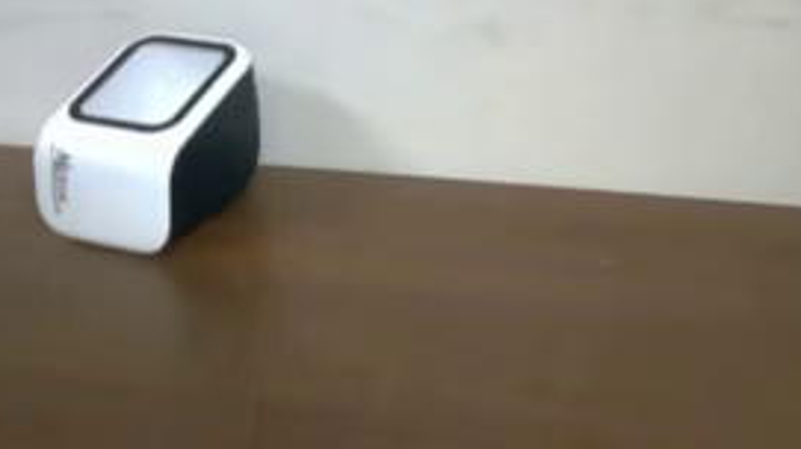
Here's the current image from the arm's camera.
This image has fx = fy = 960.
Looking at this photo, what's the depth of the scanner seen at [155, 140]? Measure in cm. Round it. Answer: about 52cm
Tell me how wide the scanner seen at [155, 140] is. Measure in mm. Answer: about 125mm
